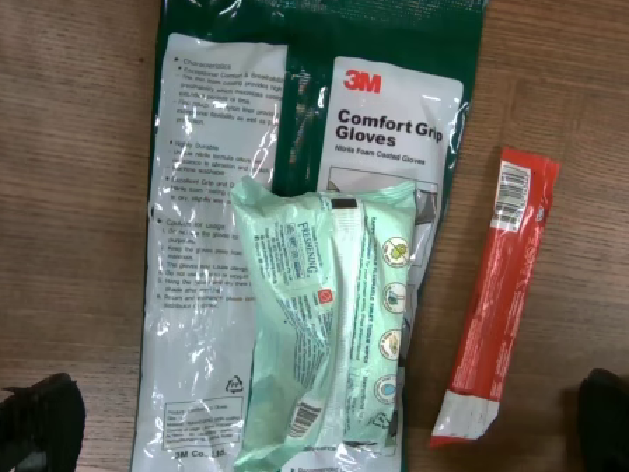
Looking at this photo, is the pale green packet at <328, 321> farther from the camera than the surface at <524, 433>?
No
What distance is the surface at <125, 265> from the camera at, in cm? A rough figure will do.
22 cm
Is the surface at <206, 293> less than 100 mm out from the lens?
No
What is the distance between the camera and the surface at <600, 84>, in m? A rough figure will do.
0.22 m
